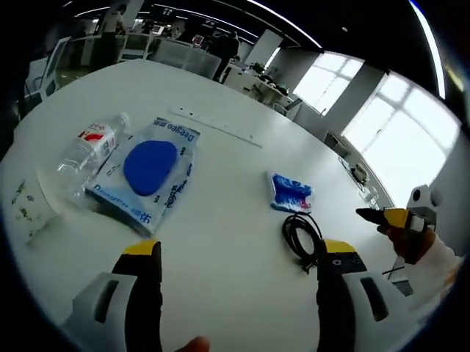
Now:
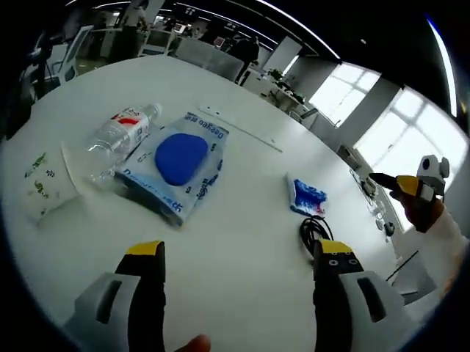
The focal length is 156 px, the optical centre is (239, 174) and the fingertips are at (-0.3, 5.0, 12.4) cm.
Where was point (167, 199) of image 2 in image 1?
[136, 211]
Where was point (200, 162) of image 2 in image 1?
[170, 168]
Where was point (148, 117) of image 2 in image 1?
[114, 130]
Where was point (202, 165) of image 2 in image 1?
[171, 171]
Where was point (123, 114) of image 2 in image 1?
[89, 130]
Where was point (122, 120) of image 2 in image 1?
[88, 137]
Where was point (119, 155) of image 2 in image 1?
[88, 171]
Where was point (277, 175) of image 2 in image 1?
[256, 172]
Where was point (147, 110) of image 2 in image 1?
[115, 121]
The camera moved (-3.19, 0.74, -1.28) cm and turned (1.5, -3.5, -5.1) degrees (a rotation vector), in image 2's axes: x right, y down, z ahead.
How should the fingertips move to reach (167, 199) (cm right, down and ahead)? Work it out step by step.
In image 1: (136, 211)
Lens distortion: too large to triangulate
Depth by eye ≈ 17.4 cm
Right of the camera ≈ -8.8 cm
Down from the camera ≈ 3.1 cm
From the fingertips = (right, down, depth) − fingertips = (-8.8, 3.1, 17.4) − (-0.3, 5.0, 12.4) = (-8.5, -1.9, 5.0) cm
If I closed now, would that point be between the fingertips? no
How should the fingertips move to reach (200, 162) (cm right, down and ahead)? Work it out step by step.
In image 1: (170, 168)
Lens distortion: too large to triangulate
Depth by eye ≈ 24.4 cm
Right of the camera = (x − centre x) × depth ÷ focal length = (200 − 239) × 24.4 ÷ 156 = -6.1 cm
Down from the camera = (y − centre y) × depth ÷ focal length = (162 − 174) × 24.4 ÷ 156 = -1.9 cm
From the fingertips = (right, down, depth) − fingertips = (-6.1, -1.9, 24.4) − (-0.3, 5.0, 12.4) = (-5.8, -6.9, 12.0) cm
If I closed now, would that point be between the fingertips? no
